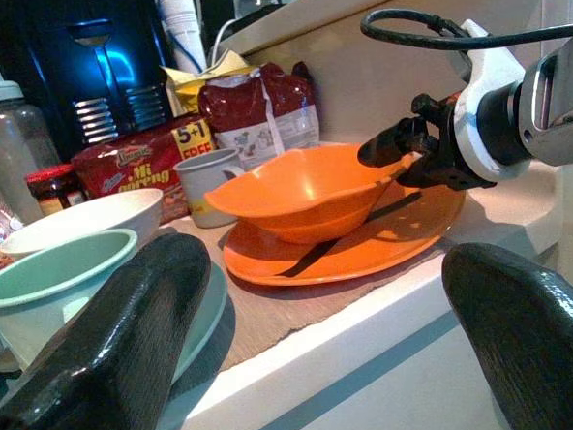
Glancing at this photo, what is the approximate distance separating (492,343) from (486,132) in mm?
179

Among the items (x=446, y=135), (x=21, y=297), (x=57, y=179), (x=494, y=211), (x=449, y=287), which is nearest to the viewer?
(x=449, y=287)

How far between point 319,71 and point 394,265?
37.8 cm

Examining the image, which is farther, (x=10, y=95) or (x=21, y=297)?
(x=10, y=95)

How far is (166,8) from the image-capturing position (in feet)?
2.259

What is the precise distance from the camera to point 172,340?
0.081m

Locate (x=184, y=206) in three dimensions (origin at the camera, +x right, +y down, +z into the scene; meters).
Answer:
(-0.138, -0.011, 0.539)

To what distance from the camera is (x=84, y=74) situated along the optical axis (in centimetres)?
63.9

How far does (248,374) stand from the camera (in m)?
0.223

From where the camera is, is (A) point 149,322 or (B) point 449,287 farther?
(B) point 449,287

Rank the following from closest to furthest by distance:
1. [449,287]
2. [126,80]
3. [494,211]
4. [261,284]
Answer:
[449,287]
[261,284]
[494,211]
[126,80]

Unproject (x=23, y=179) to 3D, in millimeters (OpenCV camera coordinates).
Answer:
(-357, -48, 540)

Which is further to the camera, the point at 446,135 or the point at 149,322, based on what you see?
the point at 446,135

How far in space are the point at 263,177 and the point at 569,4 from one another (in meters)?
0.293

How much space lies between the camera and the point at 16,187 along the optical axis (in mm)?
539

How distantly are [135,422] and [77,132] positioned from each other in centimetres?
67.7

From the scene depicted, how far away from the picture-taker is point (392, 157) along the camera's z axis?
288 millimetres

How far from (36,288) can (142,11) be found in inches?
23.71

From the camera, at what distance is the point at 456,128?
234 mm

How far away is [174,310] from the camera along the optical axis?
81 mm

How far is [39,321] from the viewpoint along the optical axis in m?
0.185

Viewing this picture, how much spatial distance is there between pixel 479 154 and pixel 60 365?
232mm

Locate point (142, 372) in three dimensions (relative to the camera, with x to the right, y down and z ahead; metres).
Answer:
(-0.025, 0.027, 0.067)
